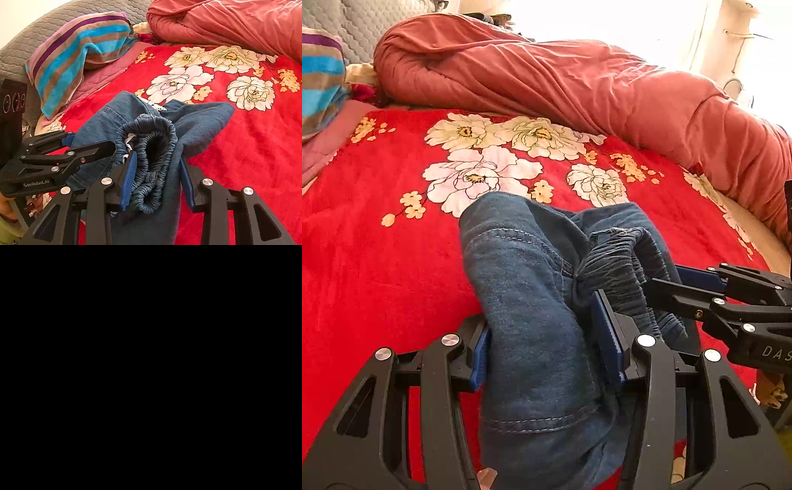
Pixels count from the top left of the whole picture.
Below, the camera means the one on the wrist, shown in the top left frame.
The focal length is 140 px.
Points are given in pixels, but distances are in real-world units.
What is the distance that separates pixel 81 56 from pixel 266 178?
2.054ft

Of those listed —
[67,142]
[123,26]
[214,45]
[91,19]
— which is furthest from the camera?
[123,26]

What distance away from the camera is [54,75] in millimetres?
454

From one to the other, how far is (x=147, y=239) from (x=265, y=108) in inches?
9.98

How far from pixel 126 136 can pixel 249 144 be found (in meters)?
0.165

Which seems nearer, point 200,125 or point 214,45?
point 200,125

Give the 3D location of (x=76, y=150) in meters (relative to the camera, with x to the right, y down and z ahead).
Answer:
(-0.074, 0.028, 0.123)

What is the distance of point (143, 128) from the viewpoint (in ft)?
0.418

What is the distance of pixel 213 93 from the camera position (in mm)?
251

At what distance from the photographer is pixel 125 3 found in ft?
2.512

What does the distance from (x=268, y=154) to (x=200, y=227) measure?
130 mm

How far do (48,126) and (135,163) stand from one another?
0.540 meters

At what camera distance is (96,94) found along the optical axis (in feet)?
1.512

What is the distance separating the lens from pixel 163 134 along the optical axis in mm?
126

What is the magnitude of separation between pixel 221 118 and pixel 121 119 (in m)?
0.114

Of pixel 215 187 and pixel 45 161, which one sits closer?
pixel 215 187

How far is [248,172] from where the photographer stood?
136 mm

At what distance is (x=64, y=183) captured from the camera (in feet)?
0.301

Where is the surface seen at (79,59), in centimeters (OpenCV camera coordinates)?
(-28.4, -24.5, 46.0)

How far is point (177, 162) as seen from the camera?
0.109 m

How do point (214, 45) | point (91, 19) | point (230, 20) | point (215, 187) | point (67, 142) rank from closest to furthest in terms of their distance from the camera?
point (215, 187) → point (67, 142) → point (230, 20) → point (214, 45) → point (91, 19)

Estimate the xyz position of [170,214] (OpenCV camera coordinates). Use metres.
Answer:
(0.015, 0.073, 0.093)

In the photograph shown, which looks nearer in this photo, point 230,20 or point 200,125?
point 200,125
